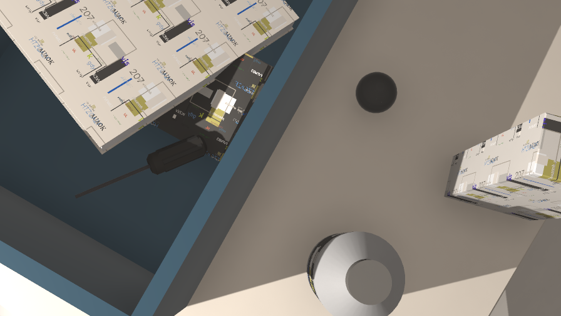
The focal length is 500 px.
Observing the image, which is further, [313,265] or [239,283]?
[239,283]

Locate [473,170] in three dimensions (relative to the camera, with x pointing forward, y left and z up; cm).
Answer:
(43.0, -16.5, -1.0)

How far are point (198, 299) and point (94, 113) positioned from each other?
0.657 feet

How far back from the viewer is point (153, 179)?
488 millimetres

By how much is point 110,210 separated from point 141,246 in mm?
47

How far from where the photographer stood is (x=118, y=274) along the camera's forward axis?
0.394 meters

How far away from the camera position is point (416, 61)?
51.3cm

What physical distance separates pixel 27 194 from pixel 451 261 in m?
0.414

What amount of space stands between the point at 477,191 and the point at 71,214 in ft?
1.226

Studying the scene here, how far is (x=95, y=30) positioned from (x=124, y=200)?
16.4 centimetres

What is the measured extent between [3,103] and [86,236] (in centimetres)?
16.1

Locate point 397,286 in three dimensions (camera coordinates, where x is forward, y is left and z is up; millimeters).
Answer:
(372, -87, -96)

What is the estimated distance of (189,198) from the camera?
486 mm

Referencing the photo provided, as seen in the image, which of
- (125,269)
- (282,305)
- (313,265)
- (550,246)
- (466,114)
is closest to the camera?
(313,265)

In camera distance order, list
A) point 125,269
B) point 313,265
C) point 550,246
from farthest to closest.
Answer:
1. point 550,246
2. point 125,269
3. point 313,265

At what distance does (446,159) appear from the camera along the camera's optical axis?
49.7 cm

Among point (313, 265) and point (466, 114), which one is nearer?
point (313, 265)

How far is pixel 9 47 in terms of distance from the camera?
1.670ft

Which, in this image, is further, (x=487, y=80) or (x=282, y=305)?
(x=487, y=80)

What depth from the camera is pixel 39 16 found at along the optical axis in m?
0.397

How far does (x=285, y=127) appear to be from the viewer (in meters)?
0.484

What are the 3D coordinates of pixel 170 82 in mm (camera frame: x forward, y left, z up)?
(410, 90, 62)

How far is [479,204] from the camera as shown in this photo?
47.6 centimetres
